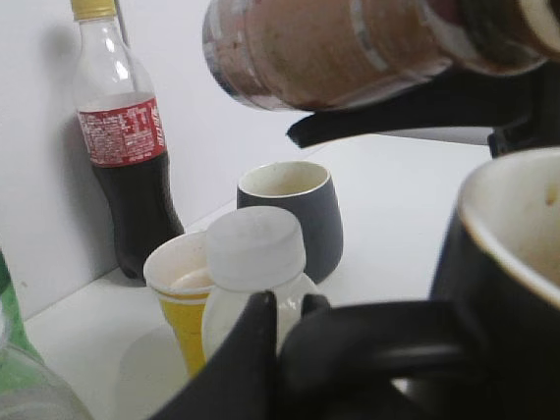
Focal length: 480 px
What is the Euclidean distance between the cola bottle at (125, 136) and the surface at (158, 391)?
Around 0.19 m
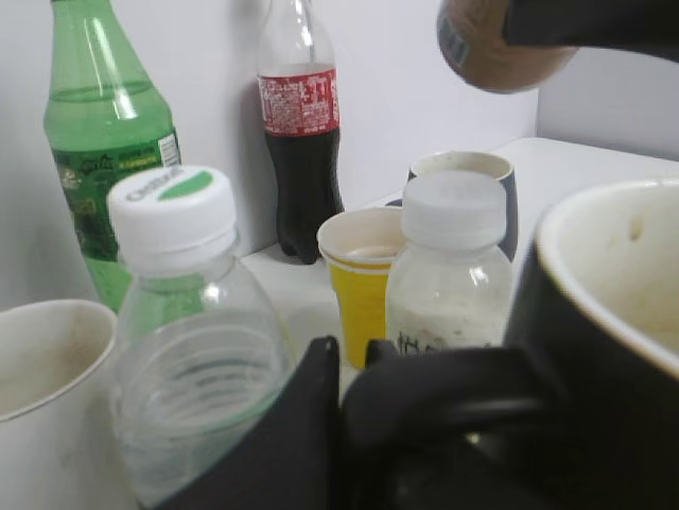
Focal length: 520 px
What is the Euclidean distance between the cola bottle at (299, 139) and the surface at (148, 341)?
Around 0.27 m
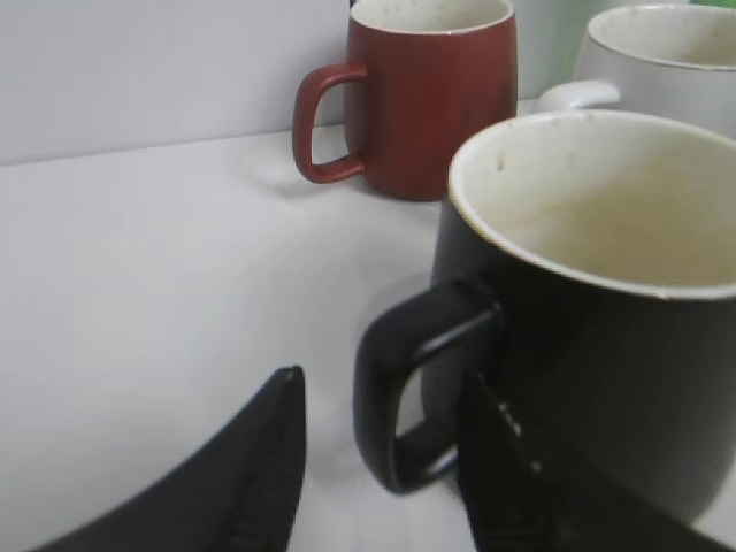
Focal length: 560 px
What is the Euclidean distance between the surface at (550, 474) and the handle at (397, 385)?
Around 0.04 m
